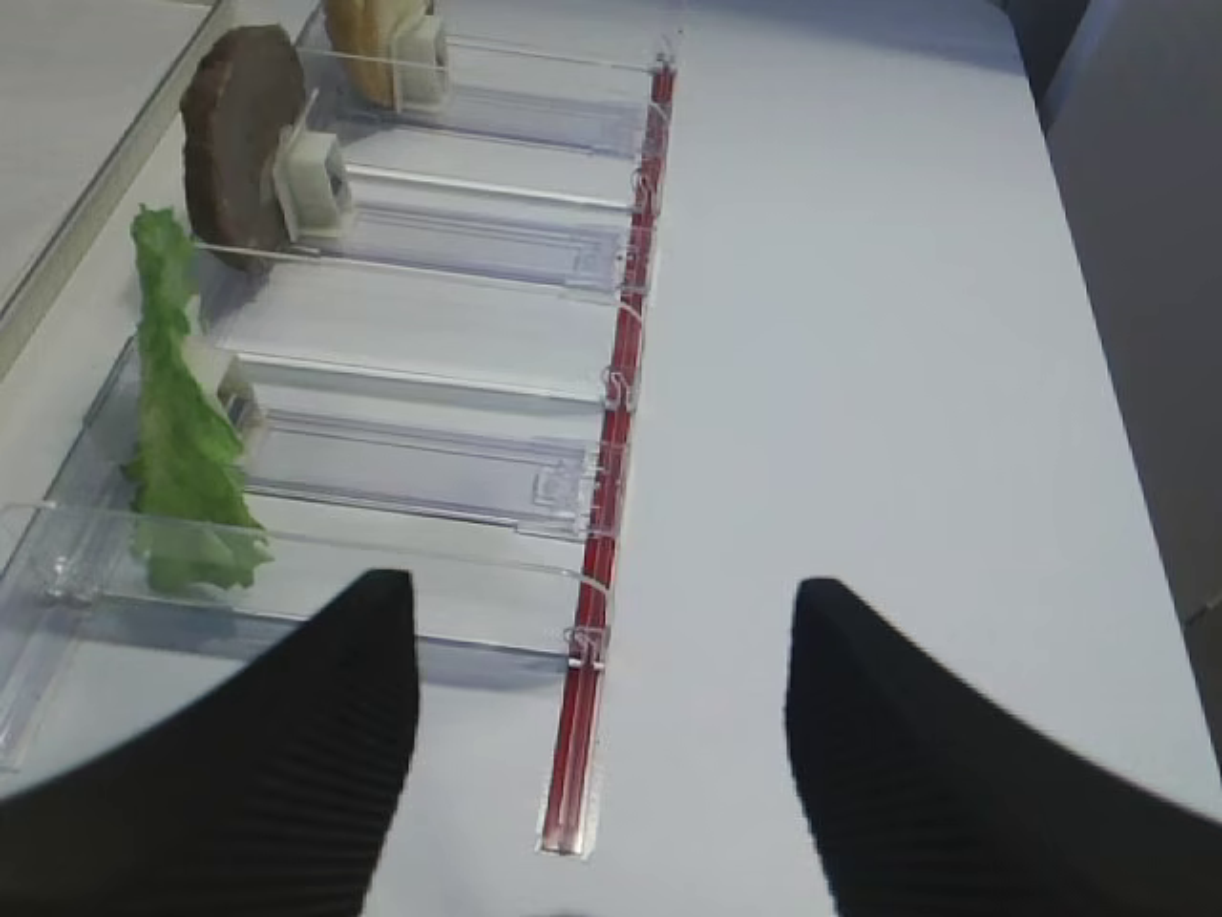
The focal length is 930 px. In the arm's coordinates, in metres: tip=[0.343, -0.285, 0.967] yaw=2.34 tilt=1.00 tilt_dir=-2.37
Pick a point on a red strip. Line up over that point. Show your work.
Red strip: pixel (579, 715)
Spot straight below the gripper: (615, 874)
Offset right in the picture ≈ -0.011 m
Offset up in the picture ≈ 0.045 m
Picture right, in the arm's axes = (cos(yaw), sin(yaw)) = (cos(2.34), sin(2.34)) = (-0.696, 0.718)
Picture up, in the arm's axes = (-sin(yaw), cos(yaw)) = (-0.718, -0.696)
Move = offset right × picture right + offset up × picture up = -0.011 × (-0.696, 0.718) + 0.045 × (-0.718, -0.696) = (-0.025, -0.039) m
New position = tip + move = (0.343, -0.285) + (-0.025, -0.039) = (0.318, -0.324) m
Length of the move = √((-0.025)² + (-0.039)²) = 0.046 m
Lined up to begin with (within 0.02 m)? 0.046 ≥ 0.02, so no
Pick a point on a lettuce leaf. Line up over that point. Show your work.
Lettuce leaf: pixel (184, 469)
Spot straight below the gripper: (615, 874)
Offset right in the picture ≈ -0.120 m
Offset up in the picture ≈ 0.094 m
Picture right, in the arm's axes = (cos(yaw), sin(yaw)) = (cos(2.34), sin(2.34)) = (-0.696, 0.718)
Picture up, in the arm's axes = (-sin(yaw), cos(yaw)) = (-0.718, -0.696)
Move = offset right × picture right + offset up × picture up = -0.120 × (-0.696, 0.718) + 0.094 × (-0.718, -0.696) = (0.016, -0.152) m
New position = tip + move = (0.343, -0.285) + (0.016, -0.152) = (0.359, -0.437) m
Length of the move = √(0.016² + (-0.152)²) = 0.153 m
Lined up to begin with (within 0.02 m)? 0.153 ≥ 0.02, so no
